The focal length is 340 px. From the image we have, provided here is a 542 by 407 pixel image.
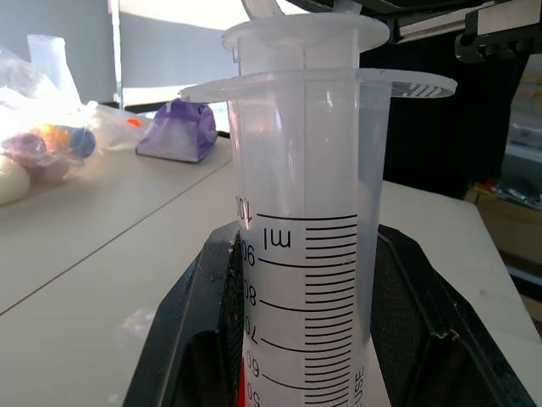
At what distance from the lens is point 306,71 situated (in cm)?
6.5

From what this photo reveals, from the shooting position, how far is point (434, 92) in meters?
0.081

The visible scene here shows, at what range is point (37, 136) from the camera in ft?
1.209

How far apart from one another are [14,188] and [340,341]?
1.299ft

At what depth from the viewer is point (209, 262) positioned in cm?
7.5

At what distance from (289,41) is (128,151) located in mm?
520

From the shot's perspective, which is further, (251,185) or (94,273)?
(94,273)

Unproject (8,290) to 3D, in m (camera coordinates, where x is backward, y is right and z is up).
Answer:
(-0.249, -0.200, -0.065)

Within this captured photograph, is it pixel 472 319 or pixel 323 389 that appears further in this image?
pixel 323 389

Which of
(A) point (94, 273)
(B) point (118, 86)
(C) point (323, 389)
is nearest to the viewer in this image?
(C) point (323, 389)

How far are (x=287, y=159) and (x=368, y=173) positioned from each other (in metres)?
0.019

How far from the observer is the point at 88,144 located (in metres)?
0.409

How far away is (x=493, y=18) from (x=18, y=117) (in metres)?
0.441

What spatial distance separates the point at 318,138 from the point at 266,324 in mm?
46

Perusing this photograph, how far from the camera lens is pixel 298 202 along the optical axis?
0.071 metres

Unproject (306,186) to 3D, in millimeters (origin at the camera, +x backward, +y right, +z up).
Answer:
(-71, 7, 4)

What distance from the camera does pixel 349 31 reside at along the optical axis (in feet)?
0.230

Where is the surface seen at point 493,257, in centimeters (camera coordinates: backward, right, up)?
(-41.9, 28.2, -6.7)

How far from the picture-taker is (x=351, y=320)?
0.080 metres

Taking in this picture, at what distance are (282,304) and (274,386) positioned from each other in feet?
0.080

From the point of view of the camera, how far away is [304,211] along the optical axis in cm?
7.2

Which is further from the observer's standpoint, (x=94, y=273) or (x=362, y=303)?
(x=94, y=273)

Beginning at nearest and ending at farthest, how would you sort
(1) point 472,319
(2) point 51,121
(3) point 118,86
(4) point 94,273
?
(1) point 472,319 < (4) point 94,273 < (2) point 51,121 < (3) point 118,86
